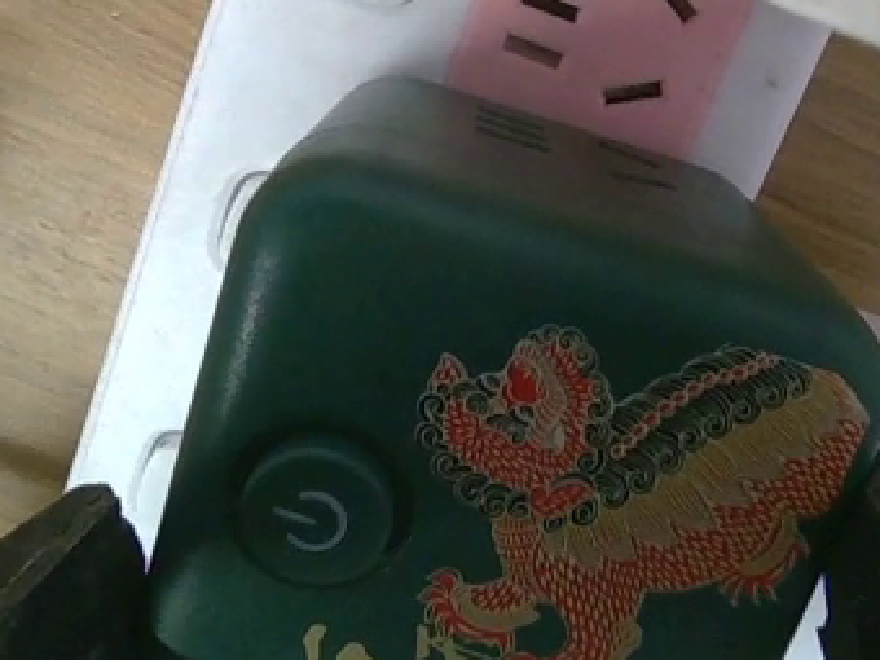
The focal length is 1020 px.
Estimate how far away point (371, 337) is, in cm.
8.3
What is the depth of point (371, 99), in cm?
11.3
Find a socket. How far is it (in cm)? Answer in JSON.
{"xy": [609, 24], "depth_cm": 12.9}
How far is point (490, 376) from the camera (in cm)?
8.3
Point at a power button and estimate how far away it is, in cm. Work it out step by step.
Position in the image: (314, 503)
Edges: (236, 508), (394, 508)
Apparent span = 394 - 236 = 158 px
Actual span ≈ 1.3 cm
Depth = focal length × actual span / apparent span = 1020 × 1.3 / 158 = 8.4 cm
